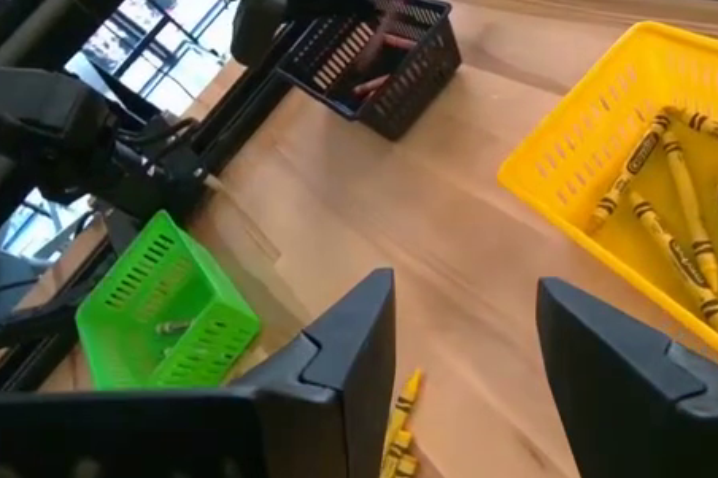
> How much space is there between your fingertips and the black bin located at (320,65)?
419 mm
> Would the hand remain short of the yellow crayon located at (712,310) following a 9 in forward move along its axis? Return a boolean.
false
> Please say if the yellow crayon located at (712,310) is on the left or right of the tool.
right
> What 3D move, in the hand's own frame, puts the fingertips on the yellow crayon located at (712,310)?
112 mm right / 65 mm down / 98 mm forward
